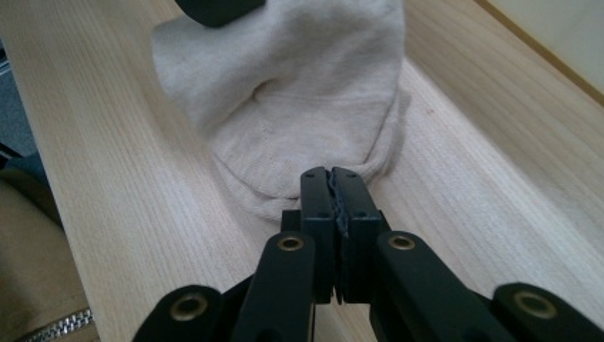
- i need the depth for point (530, 237)
A: 20 in
B: 43 in
C: 9 in
D: 4 in
- D
- I'd like the distance from the camera to point (490, 127).
A: 28 in
B: 9 in
C: 5 in
D: 16 in
- C
- Does the camera see point (358, 264) at a greater distance than the sock at (299, 107)?
A: No
B: Yes
- A
- From the camera's point of view, is point (436, 156) or point (295, 110) farther away?
A: point (295, 110)
B: point (436, 156)
- B
- Can you estimate how far the sock at (299, 107) is from point (530, 237)? No need to be exact.
- 4 in
